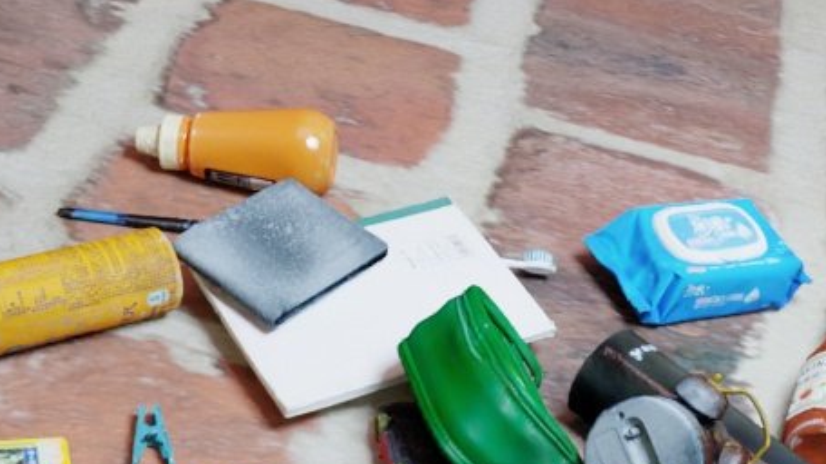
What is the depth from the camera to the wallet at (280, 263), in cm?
113.1
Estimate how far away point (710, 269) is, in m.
1.216
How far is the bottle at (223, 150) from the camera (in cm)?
123.4
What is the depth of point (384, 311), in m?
1.128
